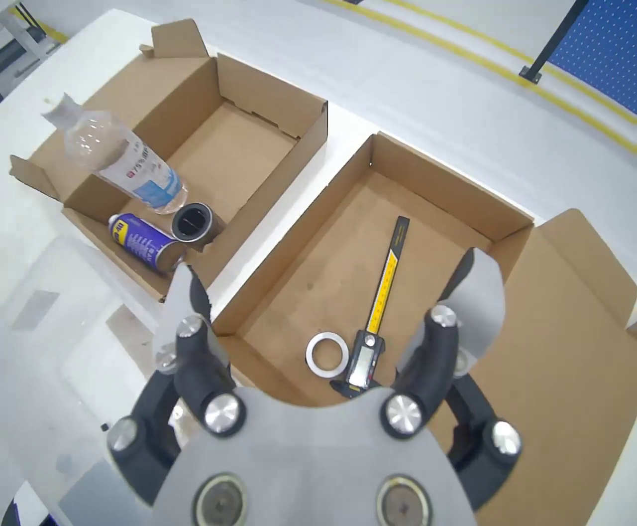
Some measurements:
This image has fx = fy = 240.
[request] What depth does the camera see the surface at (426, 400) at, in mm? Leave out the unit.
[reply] 63
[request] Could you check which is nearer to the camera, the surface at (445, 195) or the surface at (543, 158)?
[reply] surface at (445, 195)
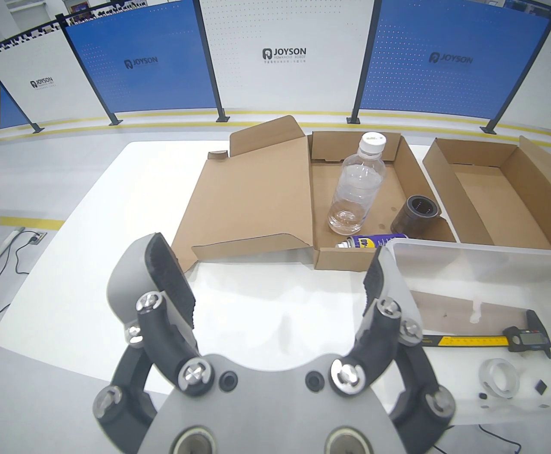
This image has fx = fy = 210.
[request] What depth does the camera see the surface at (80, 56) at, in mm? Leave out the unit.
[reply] 1957
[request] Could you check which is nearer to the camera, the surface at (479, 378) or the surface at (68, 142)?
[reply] surface at (479, 378)
